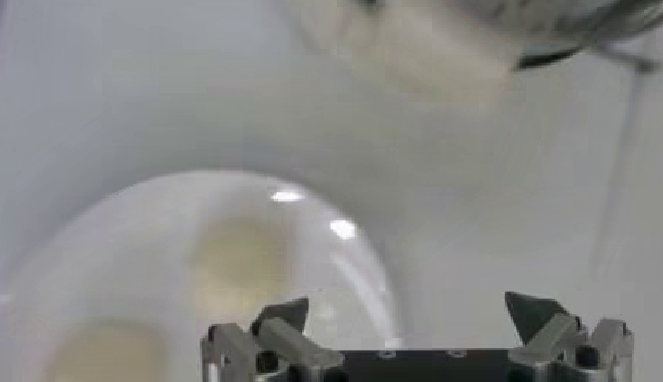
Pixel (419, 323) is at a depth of 459mm.
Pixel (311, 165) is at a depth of 432mm.
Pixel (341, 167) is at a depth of 438mm.
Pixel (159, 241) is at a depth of 400mm.
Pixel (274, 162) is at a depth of 424mm.
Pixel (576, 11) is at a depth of 326mm.
